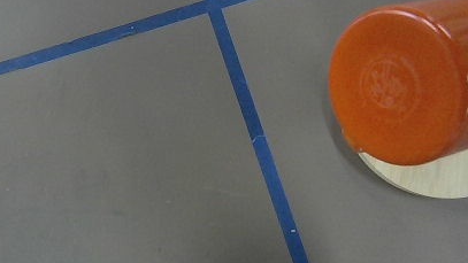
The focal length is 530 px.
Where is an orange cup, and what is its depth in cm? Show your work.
Position in the image: (432, 89)
Edges: (415, 1), (454, 151)
Apparent span = √((454 − 415)² + (151 − 1)²) = 155 px
True span ≈ 6.0 cm
Distance from the camera = focal length × true span / apparent span = 530 × 6.0 / 155 = 20.5 cm
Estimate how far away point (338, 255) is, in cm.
35.2
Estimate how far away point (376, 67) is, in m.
0.22
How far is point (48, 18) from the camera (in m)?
0.40
